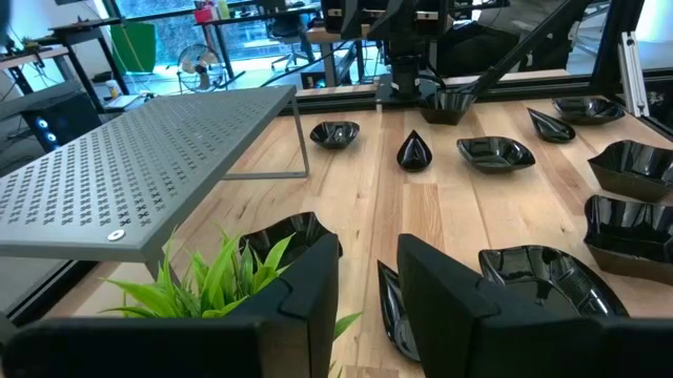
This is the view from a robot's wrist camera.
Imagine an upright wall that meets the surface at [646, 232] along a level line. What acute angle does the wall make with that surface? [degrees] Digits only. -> 48
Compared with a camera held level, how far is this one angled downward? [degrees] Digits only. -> 32
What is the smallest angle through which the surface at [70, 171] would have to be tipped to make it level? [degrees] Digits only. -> 0
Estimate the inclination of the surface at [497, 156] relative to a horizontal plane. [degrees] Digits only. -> 10
